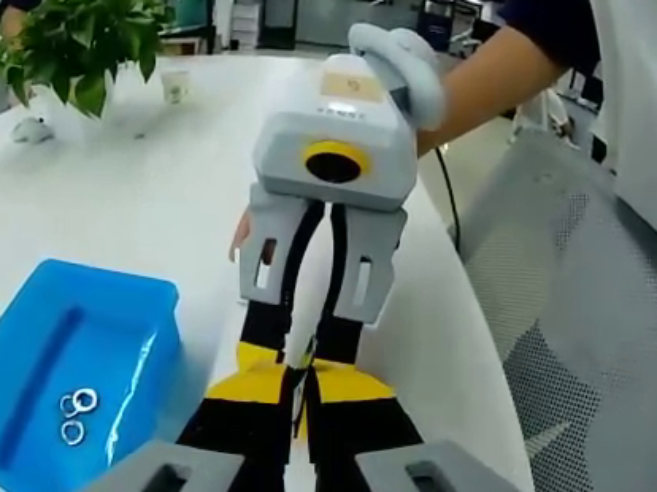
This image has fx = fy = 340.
1. how far away is the spot at pixel (x=483, y=253) from the camera in this shot
[A] 774 mm
[B] 512 mm
[C] 1169 mm
[D] 339 mm
D
2. How far away does the spot at pixel (x=108, y=248) sit from the point where this was shot?
[A] 283 mm
[B] 561 mm
[C] 72 mm
[D] 142 mm
A
3. Let me know the depth of the spot at pixel (x=248, y=326).
[A] 287 mm
[B] 162 mm
B
4. Checking: how far is the spot at pixel (x=521, y=324) from my camera right now?
[A] 270 mm
[B] 403 mm
A
5. How far is the spot at pixel (x=332, y=24) to the spot at pixel (x=438, y=348)?
[A] 10554 mm
[B] 6336 mm
B
6. Report the depth value at the spot at pixel (x=438, y=348).
[A] 252 mm
[B] 390 mm
A
7. Please tell me the depth of the spot at pixel (x=332, y=24) as seen from the camera.
[A] 10233 mm
[B] 5105 mm
B
8. Where along the depth axis is the spot at pixel (x=169, y=338), counting from the camera?
[A] 368 mm
[B] 195 mm
B
